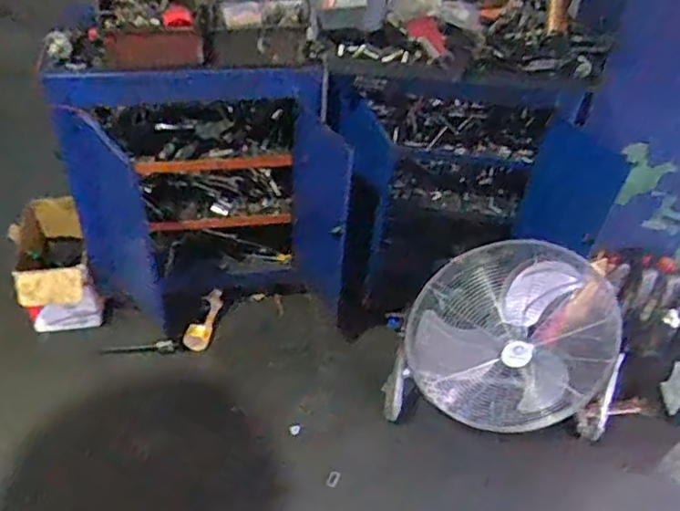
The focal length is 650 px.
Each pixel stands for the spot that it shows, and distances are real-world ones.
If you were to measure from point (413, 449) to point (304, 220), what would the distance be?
2.472ft

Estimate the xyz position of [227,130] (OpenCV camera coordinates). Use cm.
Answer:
(-32.2, -35.6, 186.5)

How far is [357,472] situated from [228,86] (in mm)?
1110

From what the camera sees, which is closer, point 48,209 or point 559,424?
point 559,424

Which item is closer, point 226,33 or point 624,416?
point 226,33

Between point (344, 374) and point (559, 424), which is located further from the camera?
point (344, 374)

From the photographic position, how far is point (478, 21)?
1856mm

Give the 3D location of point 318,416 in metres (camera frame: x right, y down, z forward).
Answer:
(-0.062, 0.465, 1.885)

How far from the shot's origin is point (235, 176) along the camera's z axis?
1940 millimetres

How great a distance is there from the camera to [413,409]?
1.840 m

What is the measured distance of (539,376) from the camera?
171.4 centimetres

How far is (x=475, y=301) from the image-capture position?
1680 millimetres

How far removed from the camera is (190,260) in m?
2.054

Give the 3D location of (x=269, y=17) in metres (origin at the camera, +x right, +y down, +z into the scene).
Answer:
(-0.174, -0.583, 1.602)

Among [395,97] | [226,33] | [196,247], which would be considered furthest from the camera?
[196,247]

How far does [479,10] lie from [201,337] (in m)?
1.239

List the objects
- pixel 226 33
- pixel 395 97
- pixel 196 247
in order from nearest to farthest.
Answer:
1. pixel 226 33
2. pixel 395 97
3. pixel 196 247

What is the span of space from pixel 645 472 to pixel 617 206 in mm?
807

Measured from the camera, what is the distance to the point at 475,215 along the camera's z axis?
215.2 cm

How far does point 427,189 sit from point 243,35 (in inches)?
31.51

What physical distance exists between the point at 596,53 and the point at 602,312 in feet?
2.093

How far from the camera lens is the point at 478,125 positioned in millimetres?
2010

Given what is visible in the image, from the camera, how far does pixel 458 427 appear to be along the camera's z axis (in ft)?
5.972
